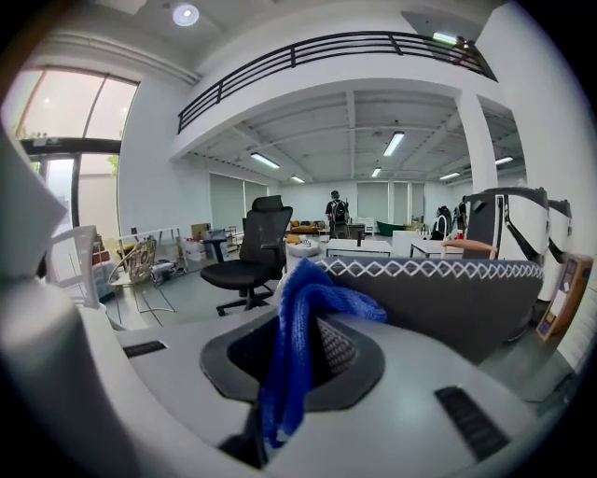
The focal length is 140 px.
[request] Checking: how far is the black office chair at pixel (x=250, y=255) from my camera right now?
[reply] around 1.29 meters
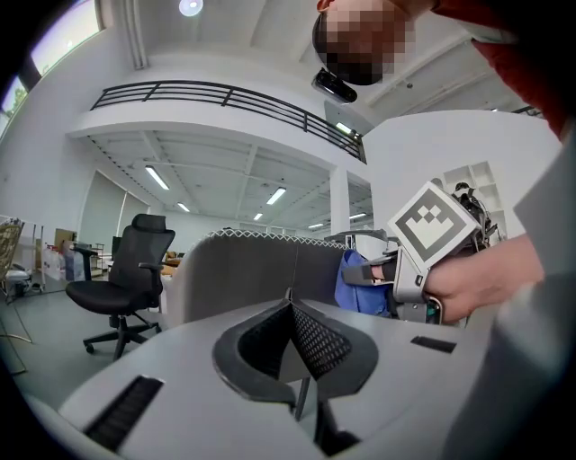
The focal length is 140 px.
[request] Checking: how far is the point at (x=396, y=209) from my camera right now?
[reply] around 2.11 meters
